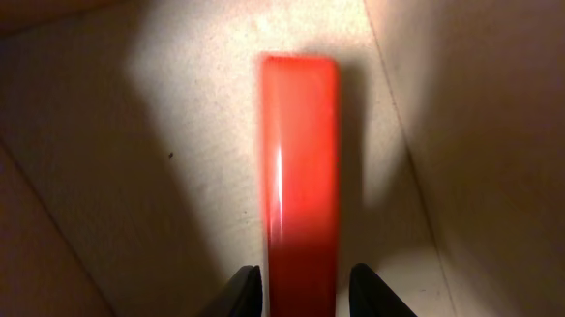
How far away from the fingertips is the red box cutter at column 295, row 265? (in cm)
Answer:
Estimated at 1.1cm.
